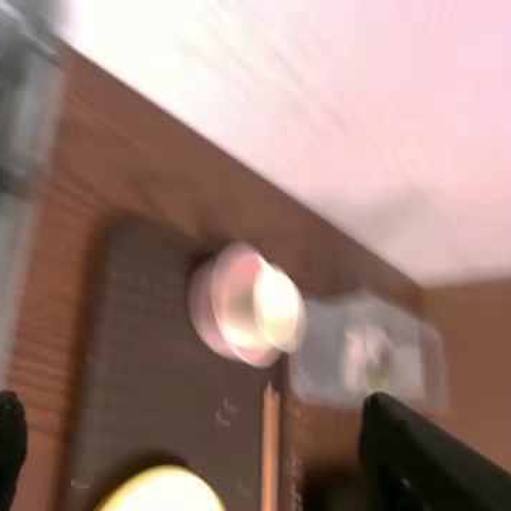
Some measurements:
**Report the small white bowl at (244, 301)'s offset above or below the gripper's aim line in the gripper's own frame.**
16.2 cm down.

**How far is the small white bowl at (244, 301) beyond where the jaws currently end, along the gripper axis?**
30.8 cm.

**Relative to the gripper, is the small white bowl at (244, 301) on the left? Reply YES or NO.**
NO.

